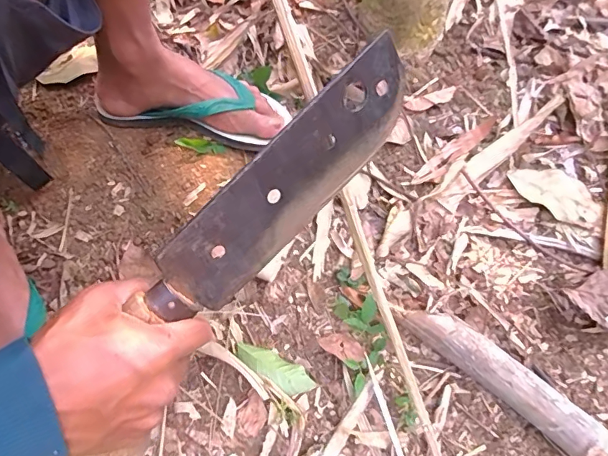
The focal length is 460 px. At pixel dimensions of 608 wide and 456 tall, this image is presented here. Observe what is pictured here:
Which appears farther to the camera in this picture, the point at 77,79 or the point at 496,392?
the point at 77,79

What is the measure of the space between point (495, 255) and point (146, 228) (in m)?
0.402

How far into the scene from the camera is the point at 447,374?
1.537 feet

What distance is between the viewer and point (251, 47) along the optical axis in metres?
0.642

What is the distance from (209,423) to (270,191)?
0.253 meters

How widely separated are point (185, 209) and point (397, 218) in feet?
0.800

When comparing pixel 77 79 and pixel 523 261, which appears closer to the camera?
pixel 523 261

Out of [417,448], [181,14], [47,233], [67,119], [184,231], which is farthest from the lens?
[181,14]

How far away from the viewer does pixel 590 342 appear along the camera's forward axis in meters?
0.498

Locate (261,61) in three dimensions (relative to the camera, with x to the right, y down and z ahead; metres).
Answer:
(-0.060, -0.231, 0.636)

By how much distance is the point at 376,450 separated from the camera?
428 mm

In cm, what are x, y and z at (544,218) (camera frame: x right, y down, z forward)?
(27.9, -1.1, 55.0)

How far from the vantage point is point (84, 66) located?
60.3 centimetres

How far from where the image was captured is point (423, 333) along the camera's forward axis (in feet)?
1.526

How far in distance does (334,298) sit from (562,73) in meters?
0.441

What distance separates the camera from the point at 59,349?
0.250 meters

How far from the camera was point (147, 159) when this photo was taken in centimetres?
54.1

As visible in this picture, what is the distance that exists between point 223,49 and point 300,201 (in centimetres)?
40.2

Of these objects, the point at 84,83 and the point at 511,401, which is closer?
the point at 511,401

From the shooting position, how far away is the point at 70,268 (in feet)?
1.594

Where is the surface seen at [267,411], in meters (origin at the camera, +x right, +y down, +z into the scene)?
(-0.036, 0.177, 0.439)

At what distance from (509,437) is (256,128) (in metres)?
0.412

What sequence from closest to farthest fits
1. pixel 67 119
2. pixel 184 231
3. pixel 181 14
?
pixel 184 231, pixel 67 119, pixel 181 14
